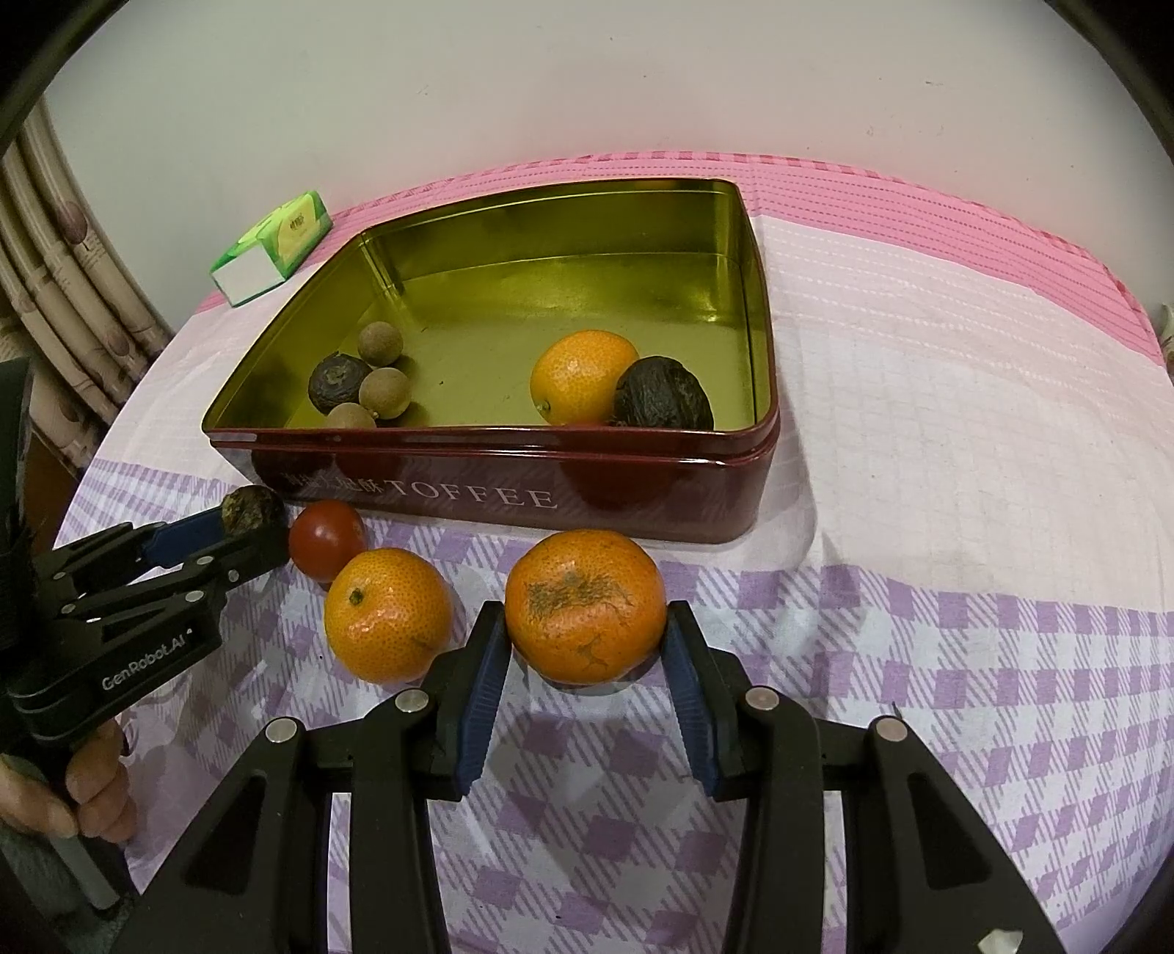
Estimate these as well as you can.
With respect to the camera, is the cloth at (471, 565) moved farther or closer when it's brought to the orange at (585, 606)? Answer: closer
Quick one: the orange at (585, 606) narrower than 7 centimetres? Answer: Yes
